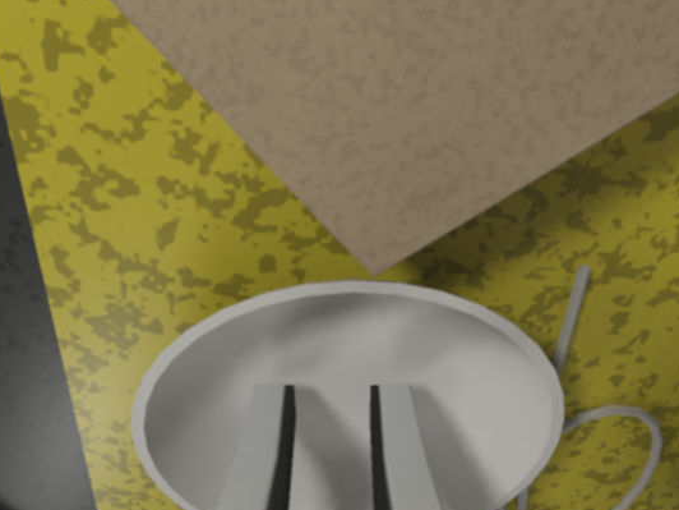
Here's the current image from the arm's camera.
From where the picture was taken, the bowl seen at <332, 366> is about 15.7 cm away.
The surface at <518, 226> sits 13.7 cm from the camera.
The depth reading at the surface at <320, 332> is 14.9 cm.
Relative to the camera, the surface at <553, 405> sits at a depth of 14.3 cm.
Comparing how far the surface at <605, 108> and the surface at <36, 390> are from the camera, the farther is the surface at <36, 390>.
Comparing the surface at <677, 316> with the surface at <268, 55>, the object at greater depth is the surface at <677, 316>.
